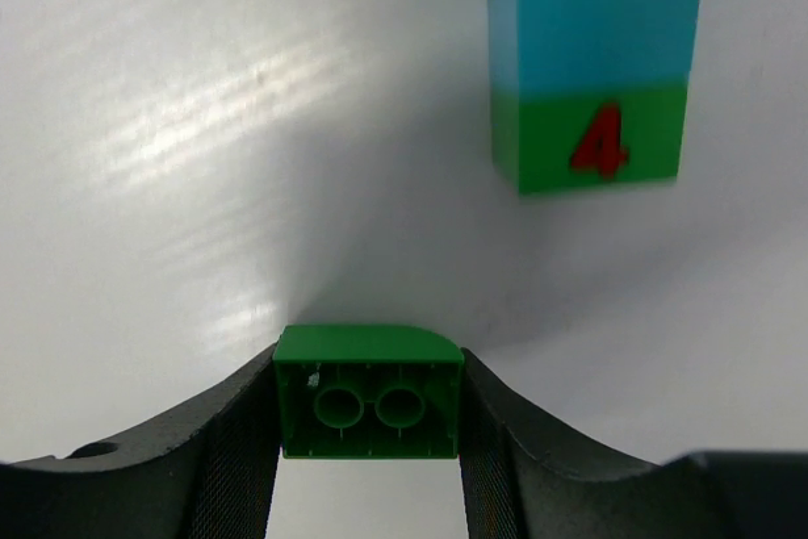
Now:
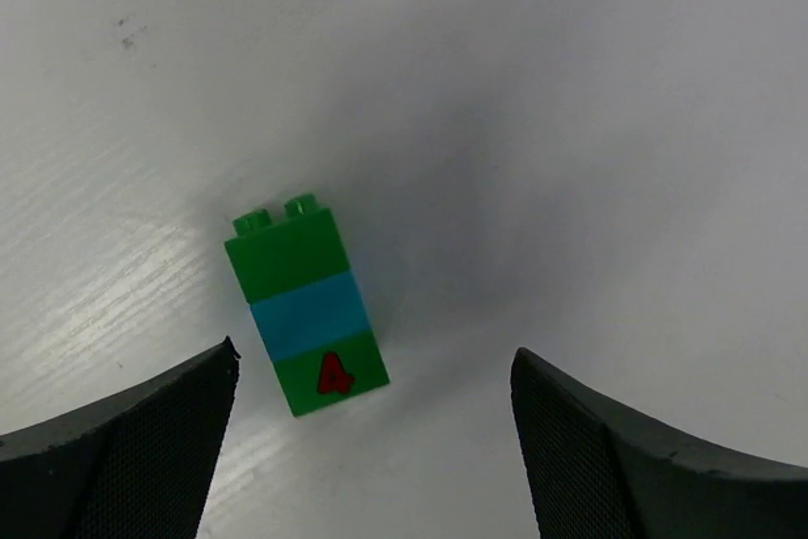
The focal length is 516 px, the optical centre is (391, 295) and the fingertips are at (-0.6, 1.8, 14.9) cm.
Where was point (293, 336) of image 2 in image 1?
[565, 58]
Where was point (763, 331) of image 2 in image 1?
out of view
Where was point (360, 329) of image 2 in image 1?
[673, 78]
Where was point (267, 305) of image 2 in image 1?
out of view
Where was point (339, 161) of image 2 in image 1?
out of view
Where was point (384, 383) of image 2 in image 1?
[669, 176]
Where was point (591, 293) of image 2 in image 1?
out of view
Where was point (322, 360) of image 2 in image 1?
[594, 115]
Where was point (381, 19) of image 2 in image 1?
out of view
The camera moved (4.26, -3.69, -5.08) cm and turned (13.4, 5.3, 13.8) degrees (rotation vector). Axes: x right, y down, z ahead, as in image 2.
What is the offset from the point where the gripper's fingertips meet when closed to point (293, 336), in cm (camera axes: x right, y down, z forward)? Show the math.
In image 1: (565, 58)
Lens distortion: small
Without the rotation = (565, 58) rotated by (-13.4, -5.3, -13.8) degrees = (461, 170)
Parallax in x = 461 - 293 = 168 px
Pixels from centre = 461 - 391 = 70 px
Depth = (focal length · move right - pixels from centre · move ahead) / parallax = (516 · 4.26 - 70 · (-5.08)) / 168 = (2198.16 - (-355.6)) / 168 = 2553.76 / 168 = 15.2 cm
Right of the camera = (x - centre x) · depth / focal length = (293 - 391) · 15.2 / 516 = -2.9 cm
Down from the camera = (y - centre y) · depth / focal length = (336 - 295) · 15.2 / 516 = 1.2 cm
From the fingertips = (right, down, depth) - fingertips = (-2.9, 1.2, 15.2) - (-0.6, 1.8, 14.9) = (-2.3, -0.6, 0.3) cm
Is that point where the fingertips would close? maybe
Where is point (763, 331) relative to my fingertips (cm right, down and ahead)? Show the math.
In image 1: out of view, so can't triangulate
Depth ≈ 21.2 cm
Right of the camera ≈ 15.5 cm
Down from the camera ≈ 1.5 cm
From the fingertips = (right, down, depth) - fingertips = (15.5, 1.5, 21.2) - (-0.6, 1.8, 14.9) = (16.1, -0.3, 6.3) cm
Is that point where the fingertips would close? no
